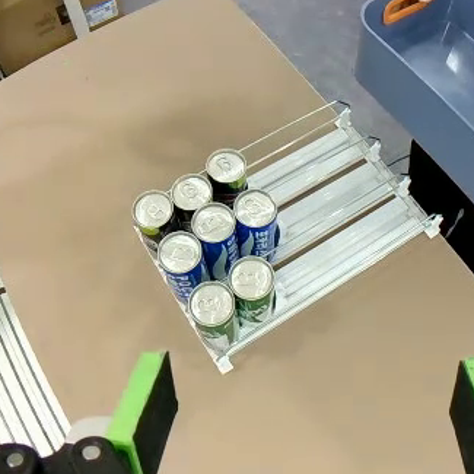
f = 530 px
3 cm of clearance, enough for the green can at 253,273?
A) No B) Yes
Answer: A
